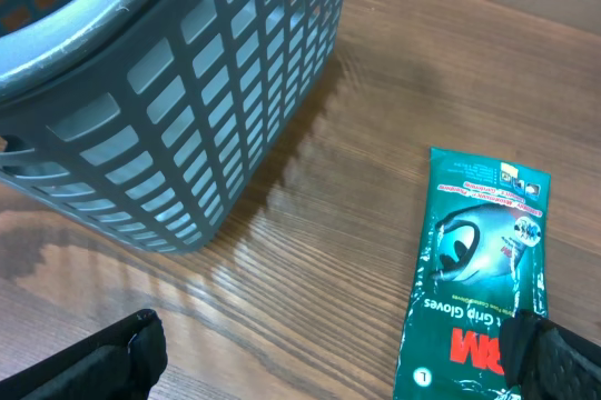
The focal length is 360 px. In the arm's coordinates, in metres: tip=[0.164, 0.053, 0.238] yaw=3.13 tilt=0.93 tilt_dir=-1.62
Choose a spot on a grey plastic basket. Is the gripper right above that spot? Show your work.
Grey plastic basket: at (132, 127)
Where the gripper would land: (318, 368)
Offset right in the picture ≈ -0.094 m
Offset up in the picture ≈ 0.093 m
Picture right, in the arm's axes = (cos(yaw), sin(yaw)) = (cos(3.13), sin(3.13)) = (-1.000, 0.012)
Picture up, in the arm's axes = (-sin(yaw), cos(yaw)) = (-0.012, -1.000)
Move = offset right · picture right + offset up · picture up = -0.094 · (-1.000, 0.012) + 0.093 · (-0.012, -1.000) = (0.093, -0.094) m
Goal = tip + move = (0.164, 0.053) + (0.093, -0.094) = (0.257, -0.041) m
Distance to move = √(0.093² + (-0.094)²) = 0.132 m
Lined up (within 0.02 m)? 0.132 ≥ 0.02, so no
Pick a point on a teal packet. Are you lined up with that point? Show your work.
Teal packet: at (479, 276)
Where the gripper would land: (318, 368)
Offset right in the picture ≈ 0.155 m
Offset up in the picture ≈ 0.085 m
Picture right, in the arm's axes = (cos(yaw), sin(yaw)) = (cos(3.13), sin(3.13)) = (-1.000, 0.012)
Picture up, in the arm's axes = (-sin(yaw), cos(yaw)) = (-0.012, -1.000)
Move = offset right · picture right + offset up · picture up = 0.155 · (-1.000, 0.012) + 0.085 · (-0.012, -1.000) = (-0.156, -0.083) m
Goal = tip + move = (0.164, 0.053) + (-0.156, -0.083) = (0.008, -0.030) m
Distance to move = √((-0.156)² + (-0.083)²) = 0.177 m
Lined up (within 0.02 m)? 0.177 ≥ 0.02, so no
